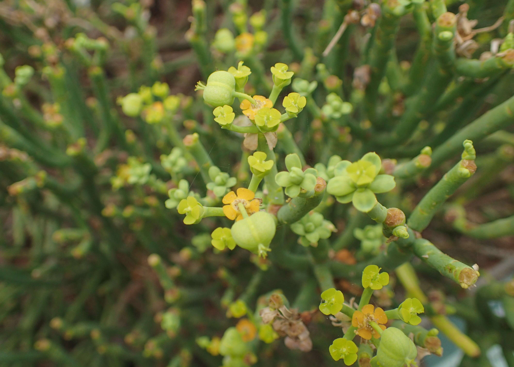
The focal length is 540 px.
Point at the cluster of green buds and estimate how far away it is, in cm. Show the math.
Location: (360, 182)
Edge pixels: (327, 190), (391, 175)
Size in the image = √((391 − 327)² + (190 − 175)²) = 66 px
Actual size ≈ 1.0 cm
Distance from the camera = focal length × actual size ÷ size in the image = 540 × 1.0 ÷ 66 = 8.2 cm
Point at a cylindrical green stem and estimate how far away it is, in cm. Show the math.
Location: (440, 194)
Edge pixels: (410, 227), (471, 160)
Size in the image = √((471 − 410)² + (227 − 160)²) = 91 px
Actual size ≈ 1.7 cm
Distance from the camera = focal length × actual size ÷ size in the image = 540 × 1.7 ÷ 91 = 10.1 cm
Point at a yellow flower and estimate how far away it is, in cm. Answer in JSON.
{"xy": [235, 201], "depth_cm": 9.0}
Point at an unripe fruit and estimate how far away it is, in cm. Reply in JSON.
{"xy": [220, 89], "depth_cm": 8.9}
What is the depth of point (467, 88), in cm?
13.3
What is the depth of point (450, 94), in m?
0.137
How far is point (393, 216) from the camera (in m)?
0.094
